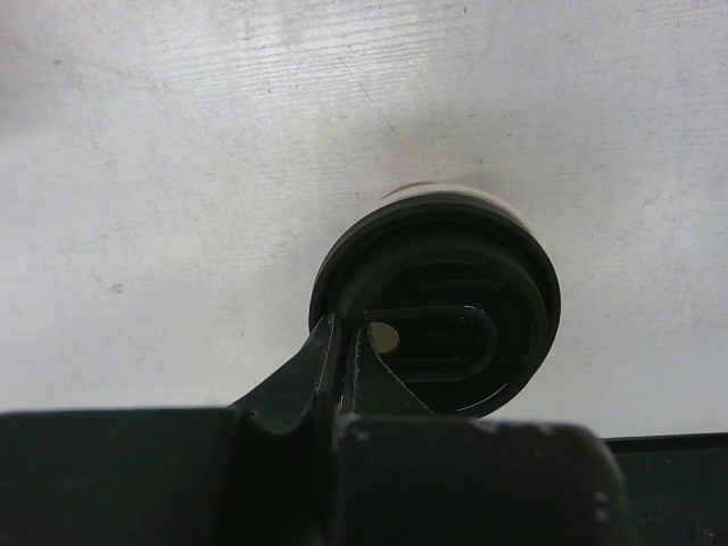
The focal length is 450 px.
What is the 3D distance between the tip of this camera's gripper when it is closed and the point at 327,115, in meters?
0.138

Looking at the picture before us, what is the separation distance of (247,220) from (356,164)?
7.2 centimetres

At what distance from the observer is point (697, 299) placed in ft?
0.875

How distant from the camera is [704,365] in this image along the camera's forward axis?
0.282 meters

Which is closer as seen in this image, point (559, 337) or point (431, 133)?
point (431, 133)

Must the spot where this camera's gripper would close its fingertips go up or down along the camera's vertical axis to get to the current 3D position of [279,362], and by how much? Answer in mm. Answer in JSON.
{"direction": "down", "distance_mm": 39}

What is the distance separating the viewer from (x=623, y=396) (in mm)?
294

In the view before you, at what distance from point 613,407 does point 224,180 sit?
288 millimetres

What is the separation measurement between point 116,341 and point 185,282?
0.070m

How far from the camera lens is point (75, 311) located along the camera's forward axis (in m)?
0.290

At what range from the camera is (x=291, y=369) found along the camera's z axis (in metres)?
0.099

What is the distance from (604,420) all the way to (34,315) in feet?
1.274

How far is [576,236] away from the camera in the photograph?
0.840ft

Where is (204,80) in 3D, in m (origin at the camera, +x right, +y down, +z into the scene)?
(-0.083, -0.105, 0.235)

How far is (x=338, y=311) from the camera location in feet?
0.469

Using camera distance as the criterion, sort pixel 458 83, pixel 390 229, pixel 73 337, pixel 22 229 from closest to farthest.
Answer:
pixel 390 229, pixel 458 83, pixel 22 229, pixel 73 337

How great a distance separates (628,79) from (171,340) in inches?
12.05

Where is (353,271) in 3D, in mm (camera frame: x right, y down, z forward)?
(-3, -2, 144)

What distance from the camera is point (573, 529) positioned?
0.028m

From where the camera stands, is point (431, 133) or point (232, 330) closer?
point (431, 133)

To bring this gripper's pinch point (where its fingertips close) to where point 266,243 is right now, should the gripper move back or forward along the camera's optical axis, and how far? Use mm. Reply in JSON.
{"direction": "forward", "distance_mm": 117}

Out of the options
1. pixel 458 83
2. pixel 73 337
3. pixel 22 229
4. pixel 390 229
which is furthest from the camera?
pixel 73 337

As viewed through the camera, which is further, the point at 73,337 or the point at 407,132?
the point at 73,337

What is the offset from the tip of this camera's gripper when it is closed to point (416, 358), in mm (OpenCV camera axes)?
(24, 10, 3)

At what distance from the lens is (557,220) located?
0.830 feet

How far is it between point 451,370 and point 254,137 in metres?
0.168

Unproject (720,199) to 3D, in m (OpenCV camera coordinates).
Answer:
(0.199, -0.043, 0.245)
